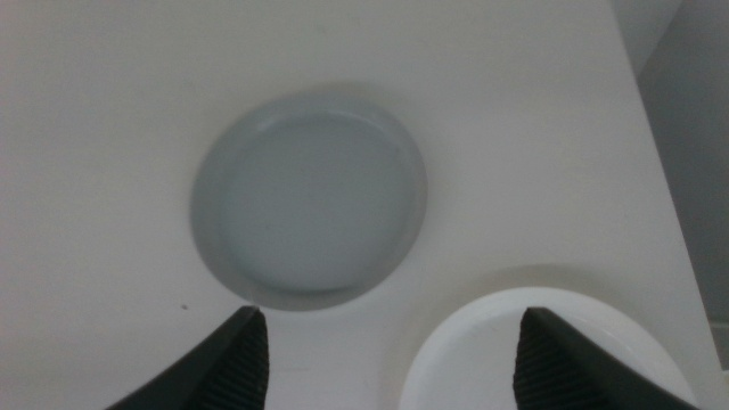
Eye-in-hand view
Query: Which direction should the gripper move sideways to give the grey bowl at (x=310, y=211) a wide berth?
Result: right
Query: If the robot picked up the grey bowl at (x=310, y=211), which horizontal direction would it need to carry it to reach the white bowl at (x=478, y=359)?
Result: right
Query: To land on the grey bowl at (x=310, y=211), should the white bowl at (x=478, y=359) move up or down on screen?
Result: up
